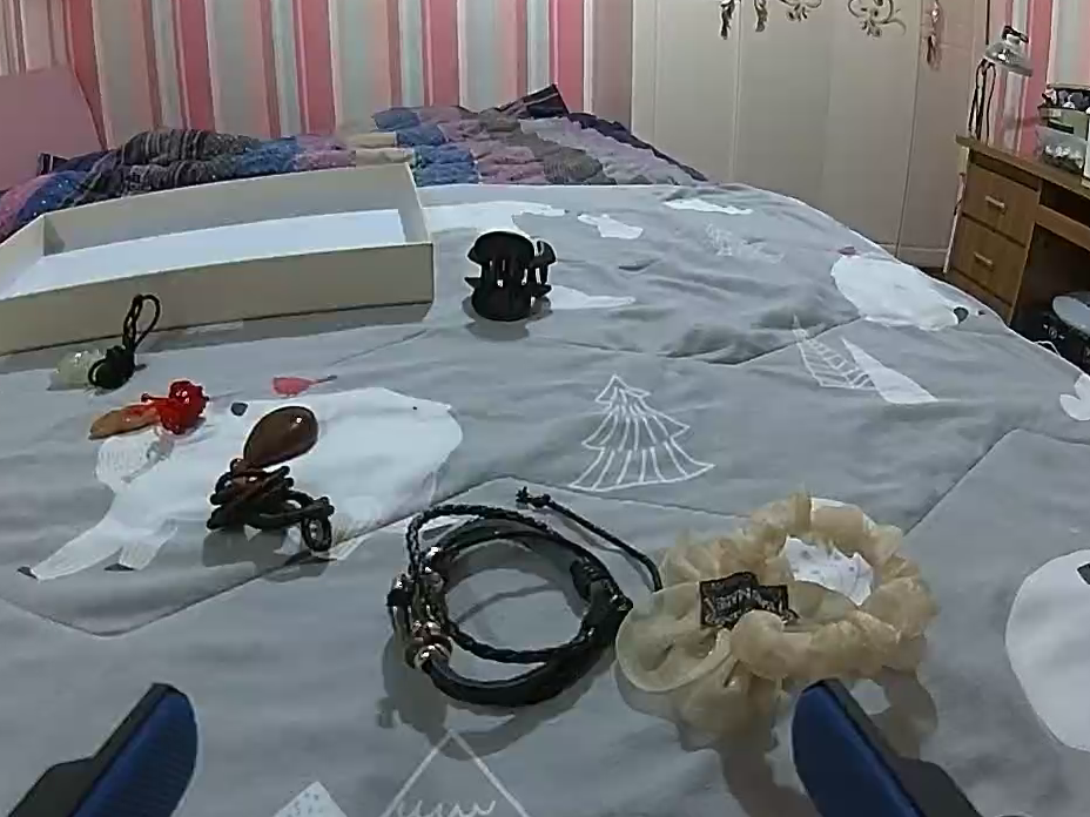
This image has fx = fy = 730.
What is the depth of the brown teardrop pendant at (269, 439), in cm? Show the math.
True size ≈ 3.0 cm
Endpoints: (243, 450), (316, 421)
Apparent size = sqrt((316 - 243)^2 + (450 - 421)^2) = 79 px
Depth = focal length * true size / apparent size = 730 * 3.0 / 79 = 27.7 cm
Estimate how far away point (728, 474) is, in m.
0.252
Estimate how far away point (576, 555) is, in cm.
21.1
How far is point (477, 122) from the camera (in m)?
2.328
